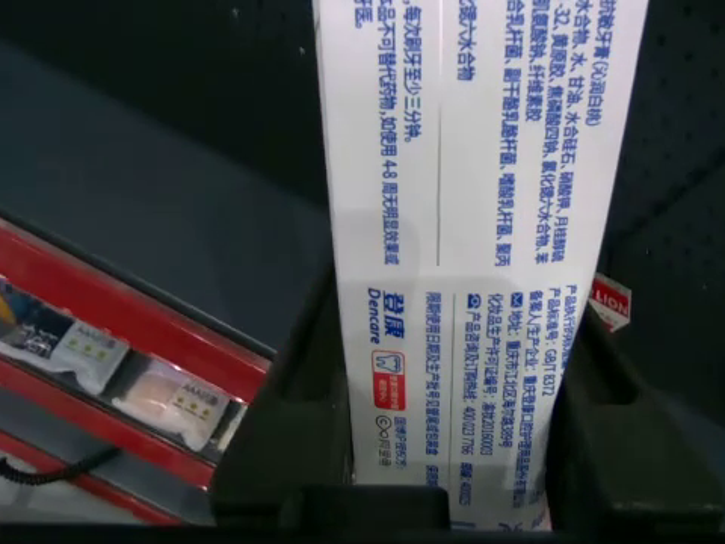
<question>What's the depth to point (136, 377)?</question>
<answer>69.6 centimeters</answer>
<question>Where along the depth axis is point (33, 355), counting from the camera?</question>
<answer>66.1 centimeters</answer>
<question>point (147, 236) further from lens than point (20, 306)
Yes or no?</question>
<answer>No</answer>
<question>How far is point (169, 395) from where the picture was taken?</question>
<answer>68.3 centimeters</answer>
<question>At what distance from the camera does point (215, 171) appear?</question>
<answer>40.7 centimeters</answer>
